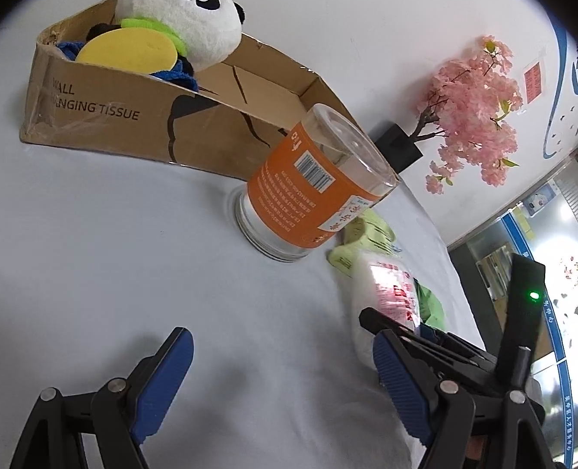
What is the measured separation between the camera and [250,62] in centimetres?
45.4

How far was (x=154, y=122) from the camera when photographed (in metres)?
0.17

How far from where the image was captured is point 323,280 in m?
0.25

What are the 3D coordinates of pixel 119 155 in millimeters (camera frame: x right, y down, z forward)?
(-137, -68, 178)

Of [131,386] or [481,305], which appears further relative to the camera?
[481,305]

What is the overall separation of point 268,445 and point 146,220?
170 mm

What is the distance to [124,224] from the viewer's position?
15.4 centimetres

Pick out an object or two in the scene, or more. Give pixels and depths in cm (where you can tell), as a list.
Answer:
- cardboard box (107, 119): 14.6 cm
- panda plush (186, 15)
- orange label (306, 192): 17.7 cm

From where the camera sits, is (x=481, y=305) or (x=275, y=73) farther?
(x=481, y=305)

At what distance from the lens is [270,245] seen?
21.2cm

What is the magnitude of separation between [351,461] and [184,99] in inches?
11.83

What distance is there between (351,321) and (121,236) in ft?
0.69

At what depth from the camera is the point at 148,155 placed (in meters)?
0.19

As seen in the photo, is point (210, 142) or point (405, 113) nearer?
point (210, 142)

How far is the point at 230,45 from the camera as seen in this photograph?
25.5 cm

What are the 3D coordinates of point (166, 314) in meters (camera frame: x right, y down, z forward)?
(-0.073, 0.046, 0.141)

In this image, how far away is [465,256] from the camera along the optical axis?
2.12 meters

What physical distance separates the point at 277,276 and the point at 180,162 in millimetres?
129
